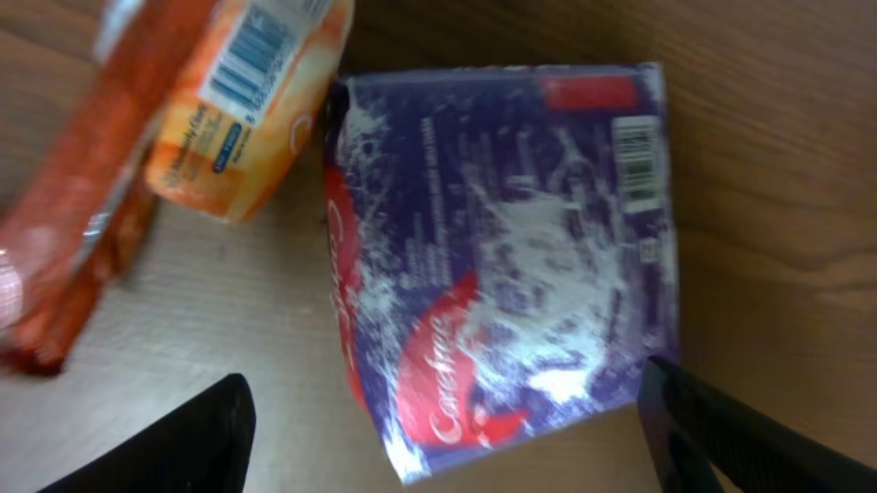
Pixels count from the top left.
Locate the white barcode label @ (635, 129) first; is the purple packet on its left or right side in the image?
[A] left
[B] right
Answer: A
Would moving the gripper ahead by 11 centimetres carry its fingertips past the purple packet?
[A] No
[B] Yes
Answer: B
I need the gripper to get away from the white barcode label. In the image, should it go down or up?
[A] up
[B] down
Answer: B
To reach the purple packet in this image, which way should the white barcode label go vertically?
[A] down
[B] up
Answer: A
